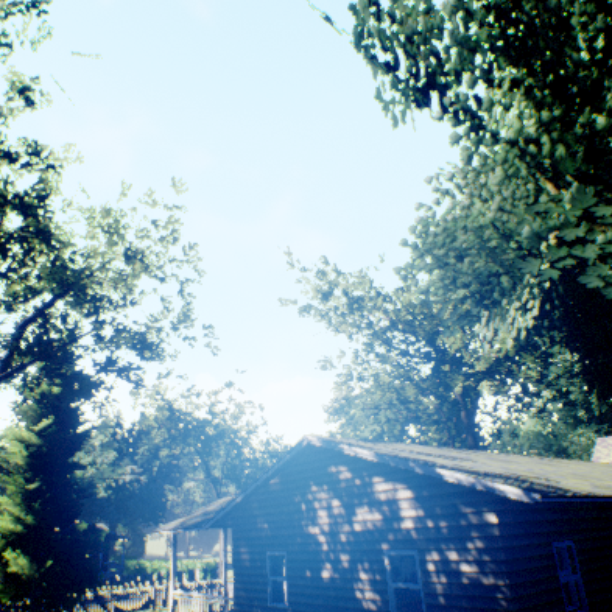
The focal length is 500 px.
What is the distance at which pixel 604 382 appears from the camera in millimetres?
20426

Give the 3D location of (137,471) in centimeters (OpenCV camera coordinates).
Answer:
(-2403, 2387, 6732)

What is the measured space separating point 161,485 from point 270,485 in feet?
217

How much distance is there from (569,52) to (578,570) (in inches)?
423

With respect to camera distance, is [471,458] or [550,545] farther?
[471,458]

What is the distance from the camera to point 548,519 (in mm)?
11153

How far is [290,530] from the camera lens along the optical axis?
47.5ft

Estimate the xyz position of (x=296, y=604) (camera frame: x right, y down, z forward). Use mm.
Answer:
(-279, 8773, 13500)

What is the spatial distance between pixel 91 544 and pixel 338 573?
59.2ft

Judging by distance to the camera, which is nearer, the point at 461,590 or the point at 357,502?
the point at 461,590

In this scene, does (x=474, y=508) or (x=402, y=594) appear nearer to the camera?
(x=474, y=508)

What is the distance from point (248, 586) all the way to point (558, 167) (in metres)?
15.4

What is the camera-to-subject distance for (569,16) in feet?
37.6

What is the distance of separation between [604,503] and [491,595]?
5.73m

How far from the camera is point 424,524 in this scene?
36.3 ft

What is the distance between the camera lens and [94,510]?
216 feet

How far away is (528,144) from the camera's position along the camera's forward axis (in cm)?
1387

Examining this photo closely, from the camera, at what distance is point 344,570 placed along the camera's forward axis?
12480mm

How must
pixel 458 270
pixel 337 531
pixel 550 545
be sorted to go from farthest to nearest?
pixel 458 270
pixel 337 531
pixel 550 545

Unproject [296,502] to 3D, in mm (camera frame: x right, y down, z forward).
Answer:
(-303, 6082, 14566)

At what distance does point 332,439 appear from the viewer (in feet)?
44.9

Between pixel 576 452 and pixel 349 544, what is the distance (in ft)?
252

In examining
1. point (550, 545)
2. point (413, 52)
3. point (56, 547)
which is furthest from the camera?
point (56, 547)
